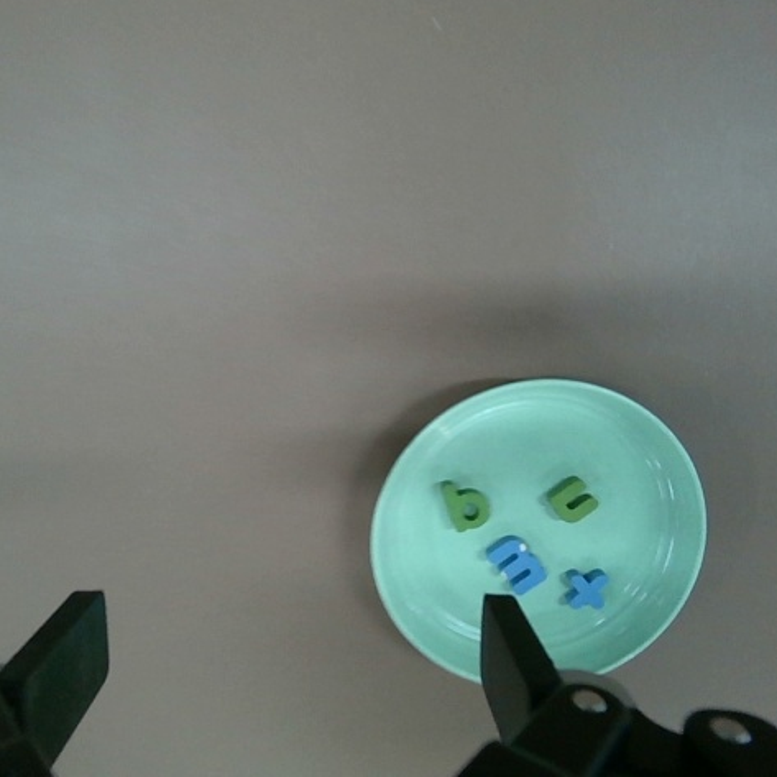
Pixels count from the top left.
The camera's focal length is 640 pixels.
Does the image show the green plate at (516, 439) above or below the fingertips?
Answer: The green plate at (516, 439) appears above the fingertips in the image.
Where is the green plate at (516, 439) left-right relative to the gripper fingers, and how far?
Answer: Something like 4.8 in right.
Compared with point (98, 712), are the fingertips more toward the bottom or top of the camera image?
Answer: The fingertips are nearer the top of the camera image than point (98, 712).
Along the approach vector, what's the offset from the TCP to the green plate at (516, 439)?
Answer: I'd say 9.1 in.
